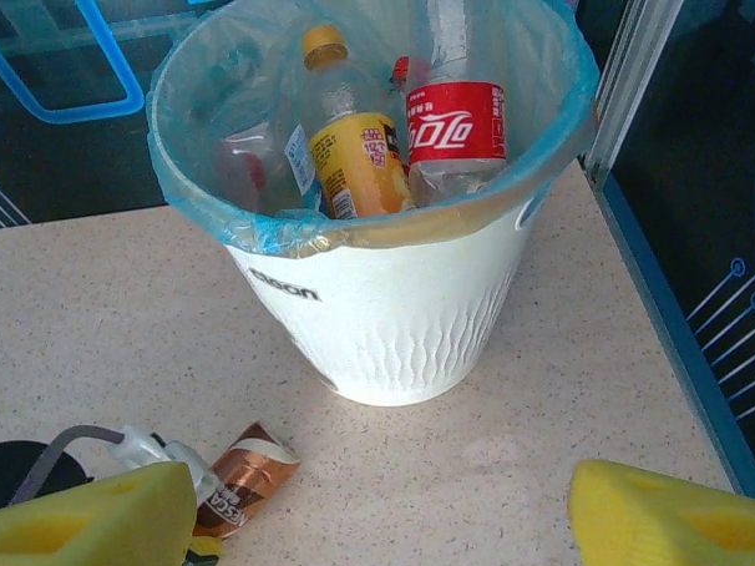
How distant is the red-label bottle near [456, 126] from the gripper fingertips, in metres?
Approx. 0.252 m.
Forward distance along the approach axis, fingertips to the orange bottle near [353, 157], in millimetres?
Approx. 252 mm.
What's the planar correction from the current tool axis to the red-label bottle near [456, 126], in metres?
0.048 m to the right / 0.038 m up.
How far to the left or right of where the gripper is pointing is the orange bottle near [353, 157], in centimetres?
1.5 cm to the left.
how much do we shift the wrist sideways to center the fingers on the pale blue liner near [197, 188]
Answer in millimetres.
93 mm to the left.
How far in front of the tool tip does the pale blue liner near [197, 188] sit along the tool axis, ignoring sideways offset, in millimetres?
Approx. 184 mm.
